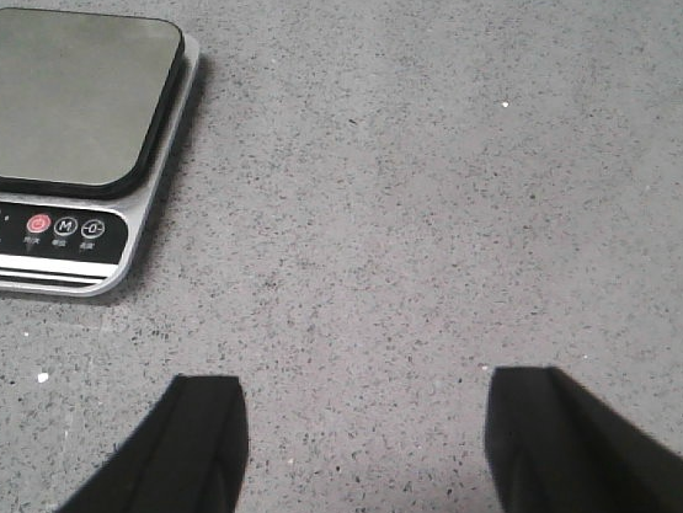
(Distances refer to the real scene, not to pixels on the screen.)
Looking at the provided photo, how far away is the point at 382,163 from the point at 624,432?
1.026 ft

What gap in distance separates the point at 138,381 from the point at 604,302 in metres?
0.250

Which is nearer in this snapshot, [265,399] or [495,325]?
[265,399]

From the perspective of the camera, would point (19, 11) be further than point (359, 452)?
Yes

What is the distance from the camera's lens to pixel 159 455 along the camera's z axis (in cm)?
8.7

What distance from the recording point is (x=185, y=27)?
0.452 meters

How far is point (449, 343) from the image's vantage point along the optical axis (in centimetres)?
31.8

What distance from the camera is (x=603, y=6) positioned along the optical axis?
1.573ft

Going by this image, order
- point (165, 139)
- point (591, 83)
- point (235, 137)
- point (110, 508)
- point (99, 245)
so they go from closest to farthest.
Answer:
point (110, 508), point (99, 245), point (165, 139), point (235, 137), point (591, 83)

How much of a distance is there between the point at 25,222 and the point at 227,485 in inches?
11.02

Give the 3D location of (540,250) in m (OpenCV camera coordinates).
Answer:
(0.116, -0.004, 0.351)

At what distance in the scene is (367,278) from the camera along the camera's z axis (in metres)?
0.338

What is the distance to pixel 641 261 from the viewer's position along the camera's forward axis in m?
0.349

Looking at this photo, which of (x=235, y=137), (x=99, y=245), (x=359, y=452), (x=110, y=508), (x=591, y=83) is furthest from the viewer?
(x=591, y=83)

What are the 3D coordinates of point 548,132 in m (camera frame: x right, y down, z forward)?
(0.138, -0.083, 0.403)

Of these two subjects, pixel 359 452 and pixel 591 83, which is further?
pixel 591 83

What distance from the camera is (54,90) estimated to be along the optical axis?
36.1 centimetres

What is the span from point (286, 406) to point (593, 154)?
255mm

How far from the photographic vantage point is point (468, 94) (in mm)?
421

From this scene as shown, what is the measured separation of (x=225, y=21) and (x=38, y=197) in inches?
8.04

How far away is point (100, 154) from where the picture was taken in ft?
1.103

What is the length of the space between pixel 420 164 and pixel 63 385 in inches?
9.37

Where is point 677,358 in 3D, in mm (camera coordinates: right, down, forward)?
(175, 53, 316)
